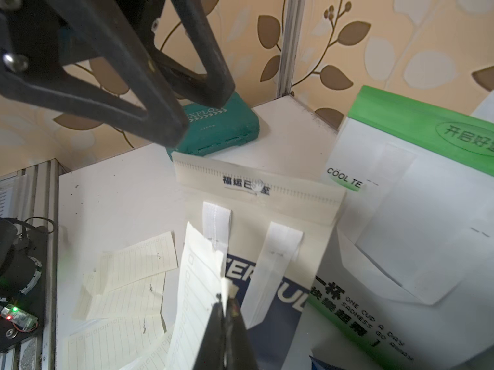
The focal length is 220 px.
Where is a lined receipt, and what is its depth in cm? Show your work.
Location: (109, 345)
Opposite edges: (94, 324), (119, 368)
Apparent size = sqrt((119 - 94)**2 + (368 - 324)**2) = 51 px
Actual size ~ 7.3 cm
Depth = focal length * actual size / apparent size = 220 * 7.3 / 51 = 31.5 cm
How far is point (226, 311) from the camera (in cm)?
8.7
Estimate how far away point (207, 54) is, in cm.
11.0
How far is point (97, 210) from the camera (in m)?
0.482
